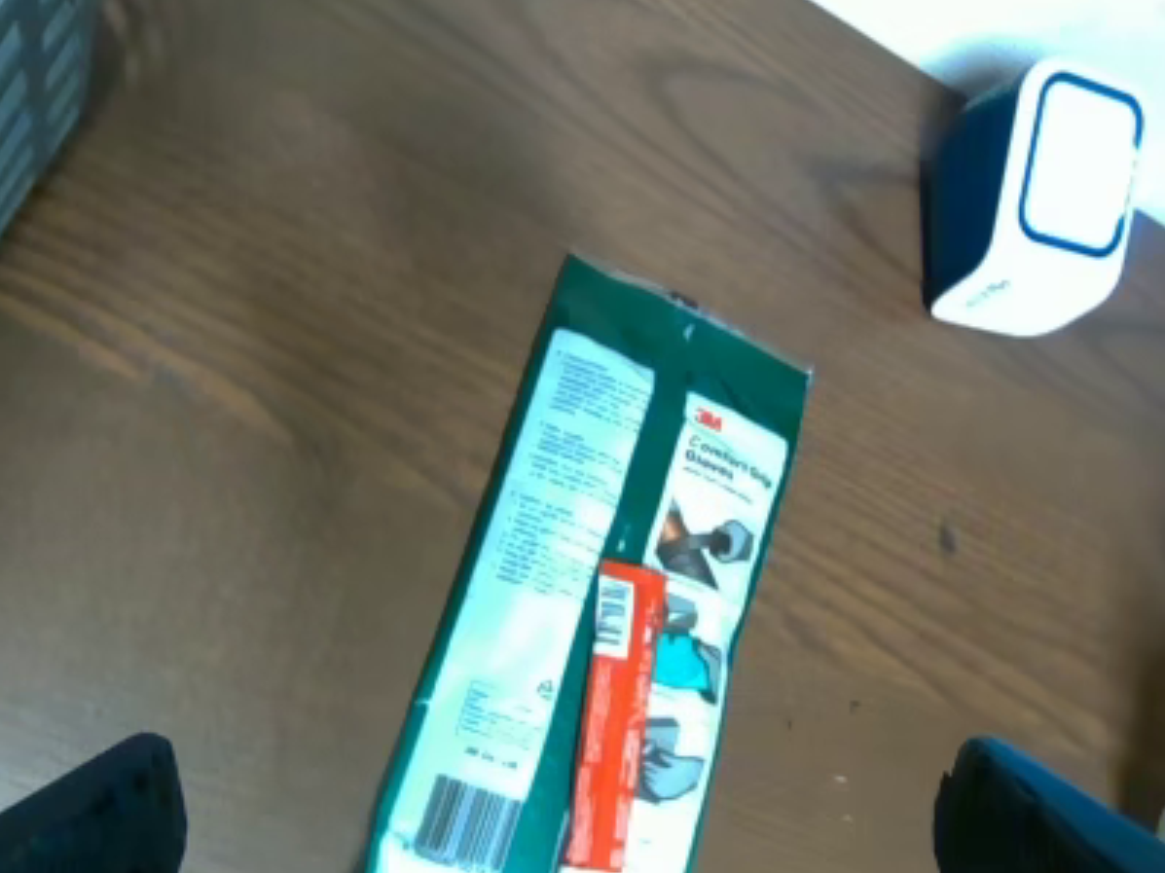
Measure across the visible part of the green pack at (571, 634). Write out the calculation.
True size ≈ 12.8 cm
Edge pixels: (450, 596), (726, 683)
Size in the image = √((726 − 450)² + (683 − 596)²) = 289 px
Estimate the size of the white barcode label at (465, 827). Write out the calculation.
True size ≈ 3.6 cm
Edge pixels: (423, 813), (509, 842)
Size in the image = √((509 − 423)² + (842 − 813)²) = 91 px
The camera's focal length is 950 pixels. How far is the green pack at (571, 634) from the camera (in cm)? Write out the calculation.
Distance = focal length × true size / size in the image = 950 × 12.8 / 289 = 42.1 cm
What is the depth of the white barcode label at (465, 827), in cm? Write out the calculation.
Distance = focal length × true size / size in the image = 950 × 3.6 / 91 = 37.6 cm
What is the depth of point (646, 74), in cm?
48.1
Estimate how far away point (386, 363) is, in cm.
40.2
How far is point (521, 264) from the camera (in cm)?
43.4
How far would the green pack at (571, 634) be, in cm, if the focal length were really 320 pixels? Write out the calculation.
Distance = focal length × true size / size in the image = 320 × 12.8 / 289 = 14.2 cm
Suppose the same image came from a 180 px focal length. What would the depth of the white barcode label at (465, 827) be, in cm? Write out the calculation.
Distance = focal length × true size / size in the image = 180 × 3.6 / 91 = 7.1 cm
